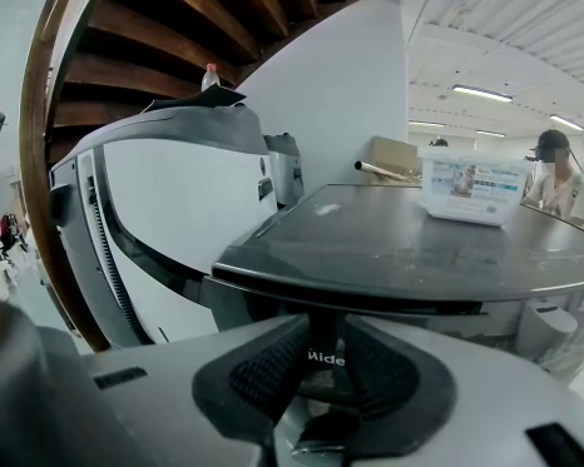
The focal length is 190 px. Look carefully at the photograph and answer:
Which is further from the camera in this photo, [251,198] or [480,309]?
[251,198]

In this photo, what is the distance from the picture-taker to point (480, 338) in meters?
0.089

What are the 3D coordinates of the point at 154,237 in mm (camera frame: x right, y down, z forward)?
(-275, 9, 350)

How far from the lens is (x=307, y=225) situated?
22.9 centimetres

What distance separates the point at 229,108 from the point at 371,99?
4.095 ft

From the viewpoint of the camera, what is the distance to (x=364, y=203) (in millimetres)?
324

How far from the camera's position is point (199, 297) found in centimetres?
39.3

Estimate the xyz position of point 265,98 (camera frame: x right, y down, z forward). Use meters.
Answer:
(-0.255, -1.079, 1.336)

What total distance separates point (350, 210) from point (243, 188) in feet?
0.853

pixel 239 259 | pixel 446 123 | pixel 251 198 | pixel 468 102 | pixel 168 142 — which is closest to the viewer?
pixel 239 259

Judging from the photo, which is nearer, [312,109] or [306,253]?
[306,253]

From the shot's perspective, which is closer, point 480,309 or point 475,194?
point 480,309

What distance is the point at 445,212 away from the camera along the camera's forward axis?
0.676 feet

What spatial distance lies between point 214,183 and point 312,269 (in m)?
0.315

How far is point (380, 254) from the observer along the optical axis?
145mm

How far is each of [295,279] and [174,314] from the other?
1.346 feet

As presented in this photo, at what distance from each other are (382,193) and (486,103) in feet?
15.928

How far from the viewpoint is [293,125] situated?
1.371 m

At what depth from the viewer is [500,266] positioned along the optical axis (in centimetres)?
9.7

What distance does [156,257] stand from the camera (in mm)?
362

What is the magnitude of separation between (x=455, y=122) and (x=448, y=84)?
55.11 inches

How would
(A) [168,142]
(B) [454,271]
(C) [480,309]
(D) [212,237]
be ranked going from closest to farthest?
(C) [480,309] < (B) [454,271] < (A) [168,142] < (D) [212,237]

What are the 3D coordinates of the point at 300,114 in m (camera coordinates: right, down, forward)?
(0.035, -0.927, 1.326)
